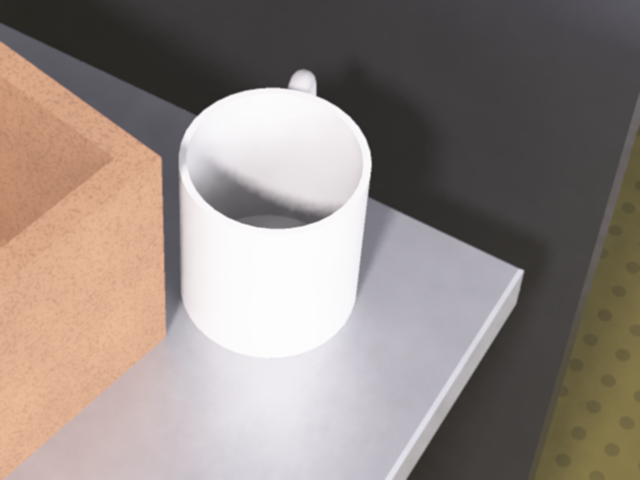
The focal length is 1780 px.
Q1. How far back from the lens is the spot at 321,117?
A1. 74.8 centimeters

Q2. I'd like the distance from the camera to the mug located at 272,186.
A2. 79.3 centimeters

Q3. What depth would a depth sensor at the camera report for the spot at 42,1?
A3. 100.5 centimeters

